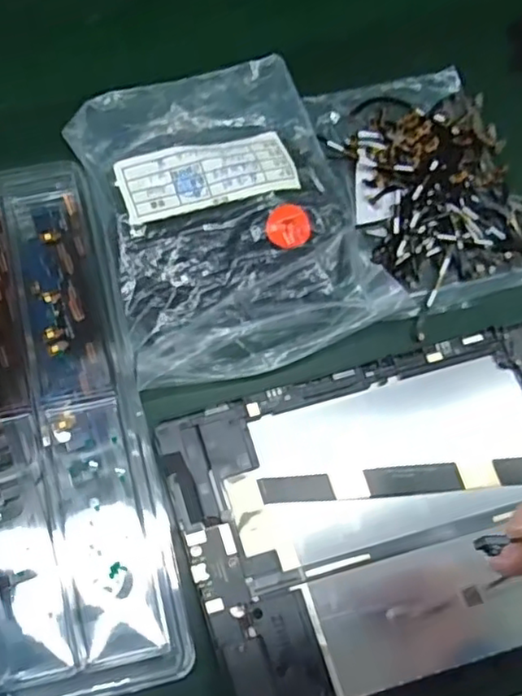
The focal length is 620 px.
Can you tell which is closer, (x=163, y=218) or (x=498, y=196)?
(x=163, y=218)

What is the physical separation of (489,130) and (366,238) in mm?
108

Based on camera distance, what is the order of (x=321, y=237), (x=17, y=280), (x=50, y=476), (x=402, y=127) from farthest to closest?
1. (x=402, y=127)
2. (x=321, y=237)
3. (x=17, y=280)
4. (x=50, y=476)

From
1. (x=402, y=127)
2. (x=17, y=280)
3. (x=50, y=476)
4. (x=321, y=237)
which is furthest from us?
(x=402, y=127)

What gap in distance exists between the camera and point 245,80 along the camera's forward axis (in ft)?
1.27

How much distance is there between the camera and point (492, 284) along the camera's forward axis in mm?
372

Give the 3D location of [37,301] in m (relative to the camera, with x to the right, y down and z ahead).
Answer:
(-0.119, -0.025, 0.323)

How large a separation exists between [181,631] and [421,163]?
0.29 m

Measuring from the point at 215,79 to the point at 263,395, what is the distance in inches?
7.83

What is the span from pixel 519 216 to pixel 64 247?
0.851 feet

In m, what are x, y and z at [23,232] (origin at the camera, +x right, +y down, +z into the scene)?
(-0.131, -0.063, 0.339)

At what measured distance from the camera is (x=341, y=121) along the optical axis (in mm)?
401

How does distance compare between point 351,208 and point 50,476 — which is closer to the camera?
point 50,476

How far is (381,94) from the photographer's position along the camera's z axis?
0.41 metres

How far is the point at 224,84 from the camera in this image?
1.270 ft

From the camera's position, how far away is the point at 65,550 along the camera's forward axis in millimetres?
267

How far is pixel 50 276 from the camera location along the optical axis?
0.33m

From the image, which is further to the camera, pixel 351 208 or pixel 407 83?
pixel 407 83

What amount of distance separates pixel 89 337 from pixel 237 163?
12.5cm

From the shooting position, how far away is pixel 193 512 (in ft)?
0.91

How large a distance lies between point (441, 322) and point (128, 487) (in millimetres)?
191

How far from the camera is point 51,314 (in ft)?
1.06

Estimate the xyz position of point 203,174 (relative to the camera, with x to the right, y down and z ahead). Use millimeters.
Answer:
(-33, -92, 349)
